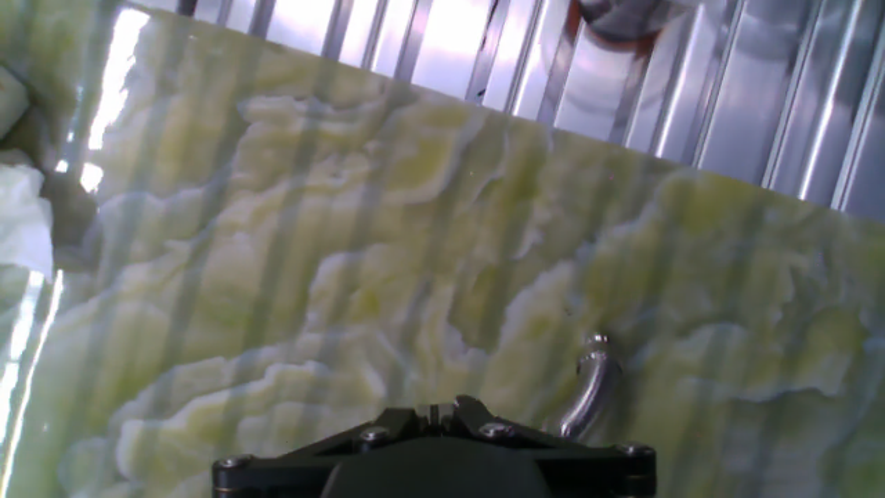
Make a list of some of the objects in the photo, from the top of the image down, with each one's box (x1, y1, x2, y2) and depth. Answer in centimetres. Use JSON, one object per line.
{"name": "corrugated metal panel", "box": [195, 0, 885, 221], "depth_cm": 33.5}
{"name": "white plastic bag", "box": [0, 152, 53, 279], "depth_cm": 31.6}
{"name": "curved metal handle", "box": [545, 335, 622, 441], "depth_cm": 30.1}

